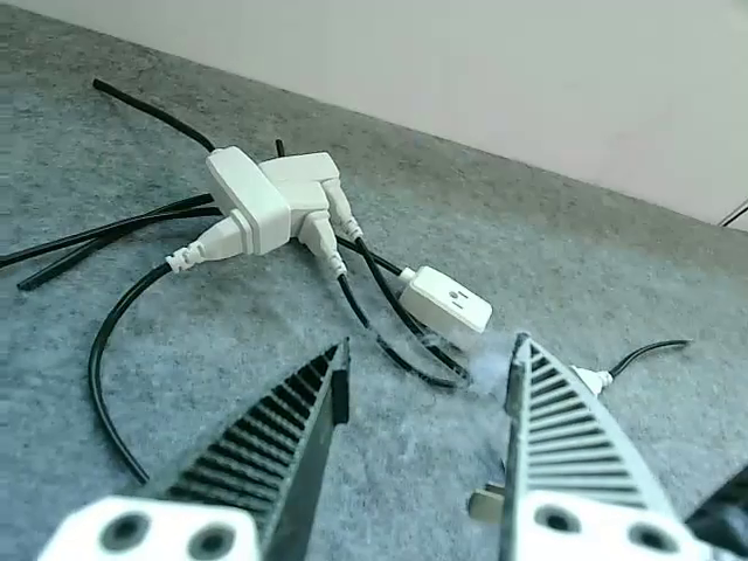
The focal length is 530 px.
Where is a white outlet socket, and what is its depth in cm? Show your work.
Location: (447, 302)
Endpoints: (399, 278), (483, 331)
Apparent size = sqrt((483 - 399)^2 + (331 - 278)^2) = 99 px
Actual size ≈ 5.5 cm
Depth = focal length * actual size / apparent size = 530 * 5.5 / 99 = 29.4 cm
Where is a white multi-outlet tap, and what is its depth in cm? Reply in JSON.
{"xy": [251, 199], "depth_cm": 24.9}
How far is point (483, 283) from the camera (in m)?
0.352
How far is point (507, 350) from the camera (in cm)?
31.0
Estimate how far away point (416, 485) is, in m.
0.222
